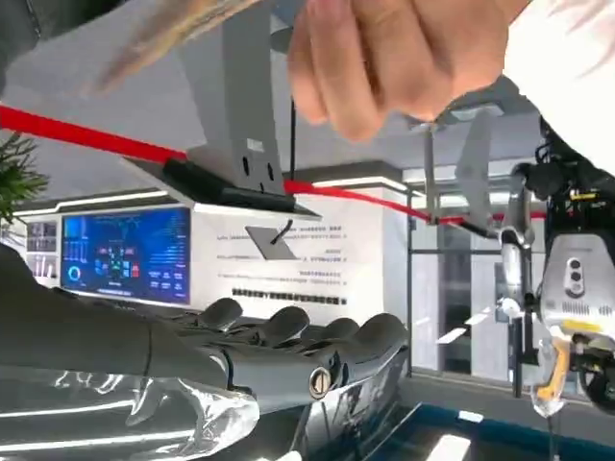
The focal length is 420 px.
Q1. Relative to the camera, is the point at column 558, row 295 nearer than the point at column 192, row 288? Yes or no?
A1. yes

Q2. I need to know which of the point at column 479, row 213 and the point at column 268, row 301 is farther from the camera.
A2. the point at column 268, row 301

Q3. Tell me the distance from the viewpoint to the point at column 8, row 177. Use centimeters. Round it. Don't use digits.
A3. two hundred forty-three centimetres

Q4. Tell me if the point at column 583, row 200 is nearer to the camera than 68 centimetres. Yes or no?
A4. no

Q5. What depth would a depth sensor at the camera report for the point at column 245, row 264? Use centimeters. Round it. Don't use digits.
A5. five hundred eighty-nine centimetres

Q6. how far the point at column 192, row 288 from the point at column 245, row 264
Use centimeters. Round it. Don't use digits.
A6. one hundred eight centimetres

